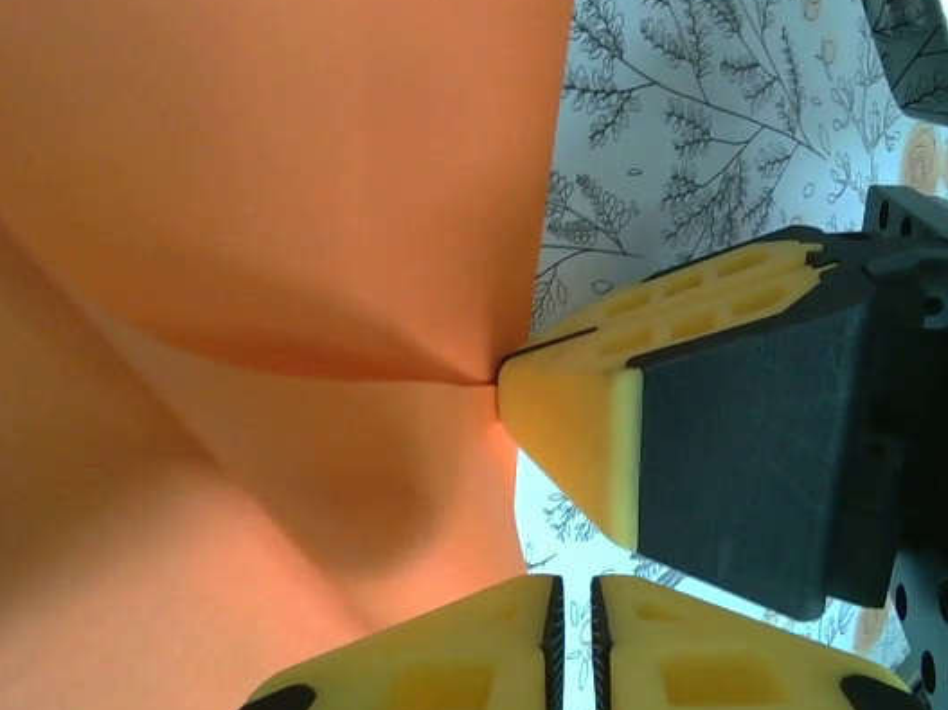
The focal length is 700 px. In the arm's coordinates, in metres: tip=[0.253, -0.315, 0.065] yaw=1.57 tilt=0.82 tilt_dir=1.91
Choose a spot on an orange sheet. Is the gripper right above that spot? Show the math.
Orange sheet: pixel (268, 130)
Where the gripper would land: (388, 501)
Offset right in the picture ≈ -0.015 m
Offset up in the picture ≈ 0.065 m
Picture right, in the arm's axes = (cos(yaw), sin(yaw)) = (cos(1.57), sin(1.57)) = (0.001, 1.000)
Picture up, in the arm's axes = (-sin(yaw), cos(yaw)) = (-1.000, 0.001)
Move = offset right * picture right + offset up * picture up = -0.015 * (0.001, 1.000) + 0.065 * (-1.000, 0.001) = (-0.065, -0.015) m
Goal = tip + move = (0.253, -0.315) + (-0.065, -0.015) = (0.188, -0.330) m
Distance to move = sqrt((-0.065)^2 + (-0.015)^2) = 0.067 m
Lined up (within 0.02 m)? 0.067 >= 0.02, so no
